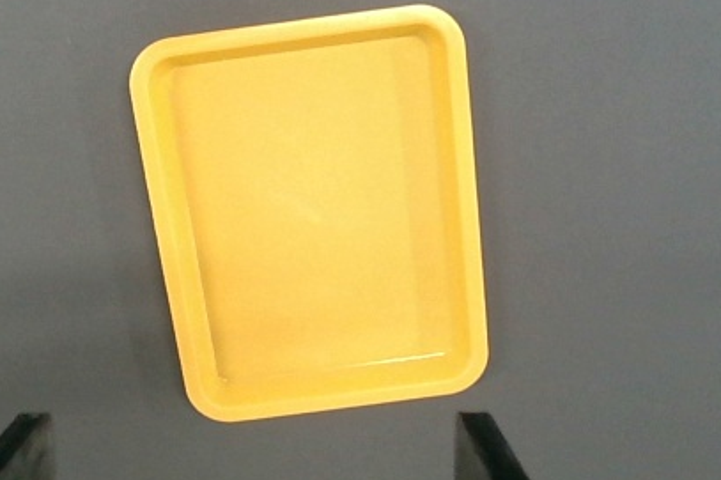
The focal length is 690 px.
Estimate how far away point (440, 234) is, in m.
0.594
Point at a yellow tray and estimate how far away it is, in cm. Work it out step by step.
Pixel: (307, 147)
Edge pixels: (291, 23), (341, 406)
Size in pixels = √((341 - 291)² + (406 - 23)²) = 386 px
Actual size ≈ 33.2 cm
Depth = focal length · actual size / size in pixels = 690 · 33.2 / 386 = 59.3 cm
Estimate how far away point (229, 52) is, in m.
0.544
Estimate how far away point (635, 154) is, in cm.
58.2
